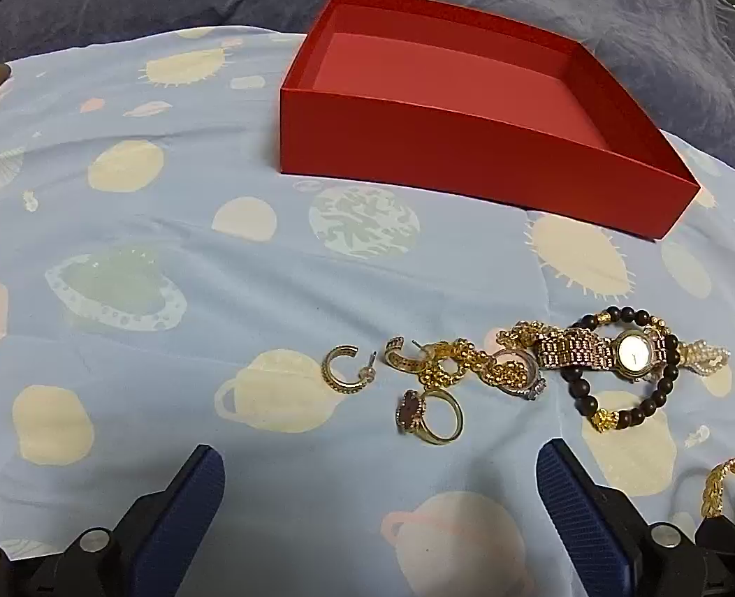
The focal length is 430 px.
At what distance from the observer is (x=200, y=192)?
19.6cm

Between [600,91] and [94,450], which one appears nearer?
[94,450]

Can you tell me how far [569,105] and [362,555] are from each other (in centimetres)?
38.4

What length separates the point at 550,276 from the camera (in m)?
0.198

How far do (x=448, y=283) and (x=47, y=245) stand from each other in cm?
18.9

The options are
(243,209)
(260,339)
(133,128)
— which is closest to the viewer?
(260,339)

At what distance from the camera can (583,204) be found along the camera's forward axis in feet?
0.723

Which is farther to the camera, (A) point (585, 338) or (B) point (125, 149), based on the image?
(B) point (125, 149)

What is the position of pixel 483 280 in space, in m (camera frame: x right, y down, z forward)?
(0.052, -0.008, 0.188)

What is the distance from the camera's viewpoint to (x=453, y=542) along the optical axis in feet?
0.387

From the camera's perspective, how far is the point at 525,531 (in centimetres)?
12.3

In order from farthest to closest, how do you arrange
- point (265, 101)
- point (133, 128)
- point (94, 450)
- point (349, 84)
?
point (349, 84)
point (265, 101)
point (133, 128)
point (94, 450)

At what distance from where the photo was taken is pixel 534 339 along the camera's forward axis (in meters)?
0.166

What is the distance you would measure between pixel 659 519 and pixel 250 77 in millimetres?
353

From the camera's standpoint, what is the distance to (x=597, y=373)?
0.168 meters

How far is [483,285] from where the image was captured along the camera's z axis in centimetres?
18.6

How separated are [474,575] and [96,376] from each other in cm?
14.5

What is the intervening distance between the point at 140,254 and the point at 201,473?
11.1 centimetres

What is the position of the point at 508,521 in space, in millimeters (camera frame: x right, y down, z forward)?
(47, 73, 125)

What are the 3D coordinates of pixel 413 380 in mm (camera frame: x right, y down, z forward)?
(17, 29, 153)

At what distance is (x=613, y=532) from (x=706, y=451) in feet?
0.461

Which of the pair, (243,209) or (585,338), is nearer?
(585,338)

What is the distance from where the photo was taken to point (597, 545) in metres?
0.071
